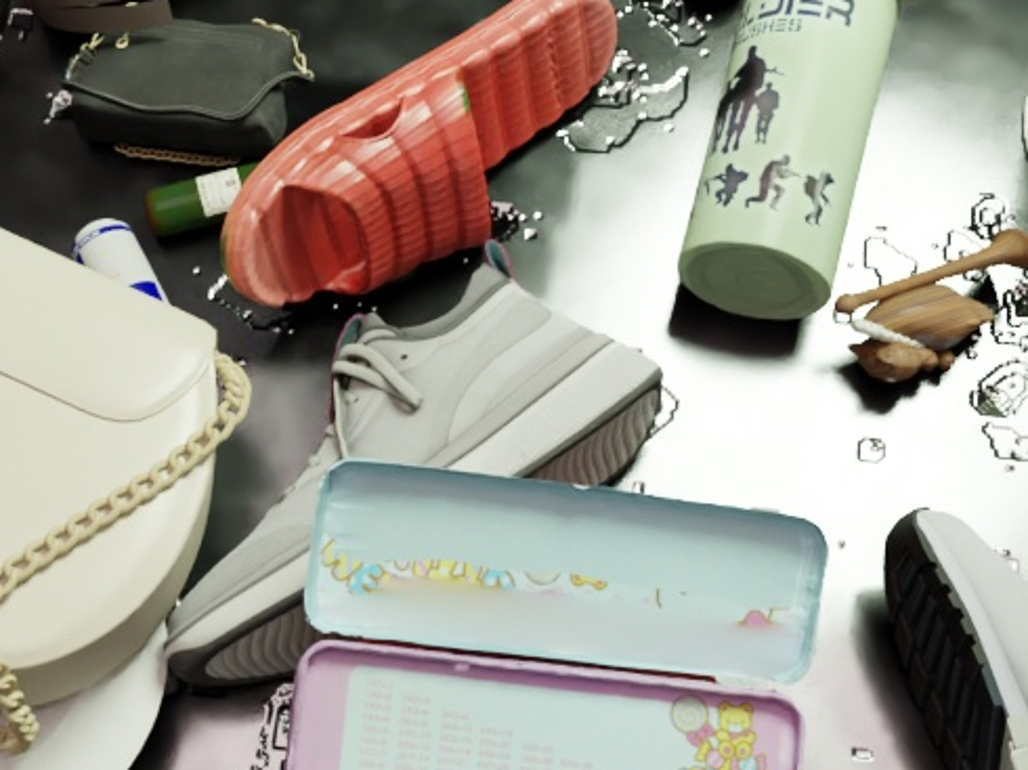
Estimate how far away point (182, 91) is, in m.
0.965
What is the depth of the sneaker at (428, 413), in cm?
89.2
